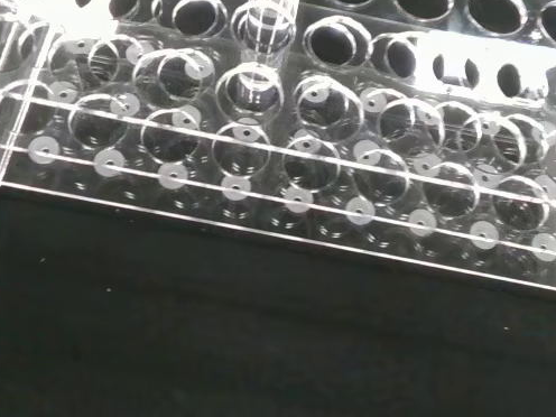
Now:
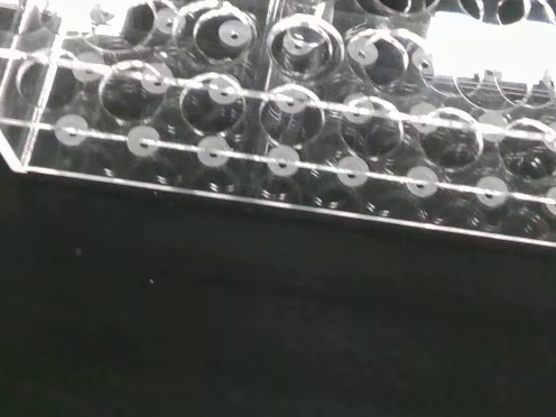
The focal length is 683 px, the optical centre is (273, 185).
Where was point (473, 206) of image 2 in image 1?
[404, 237]
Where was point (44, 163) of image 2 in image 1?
[17, 179]
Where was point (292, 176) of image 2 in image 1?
[245, 201]
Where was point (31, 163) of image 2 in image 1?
[5, 178]
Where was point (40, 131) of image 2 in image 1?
[14, 153]
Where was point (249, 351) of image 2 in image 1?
[195, 358]
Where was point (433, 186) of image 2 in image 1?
[367, 218]
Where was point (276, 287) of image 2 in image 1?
[223, 301]
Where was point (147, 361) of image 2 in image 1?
[101, 364]
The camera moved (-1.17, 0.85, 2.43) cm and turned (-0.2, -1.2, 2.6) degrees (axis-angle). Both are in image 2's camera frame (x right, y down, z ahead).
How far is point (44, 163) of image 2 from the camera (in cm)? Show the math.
Match in image 1: (17, 179)
Lens distortion: small
Corrected for the turn = (17, 179) rotated by (0.2, 1.2, -2.6) degrees = (33, 188)
Disparity in y = 188 - 163 = 25 px
Pixels from centre = 188 - 185 = 3 px
Depth = (focal length * move down - pixels from centre * move ahead) / disparity = (683 * 0.85 - 3 * 2.43) / 25 = (580.55 - 7.29) / 25 = 573.26 / 25 = 22.9 cm
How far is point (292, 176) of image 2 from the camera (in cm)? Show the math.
Match in image 1: (245, 201)
Lens distortion: small
Corrected for the turn = (245, 201) rotated by (0.2, 1.2, -2.6) degrees = (260, 200)
Disparity in x = 260 - 292 = -32 px
Pixels from centre = 260 - 273 = -13 px
Depth = (focal length * move right - pixels from centre * move ahead) / disparity = (683 * (-1.17) - (-13) * 2.43) / (-32) = (-799.11 - (-31.59)) / (-32) = -767.52 / (-32) = 24.0 cm
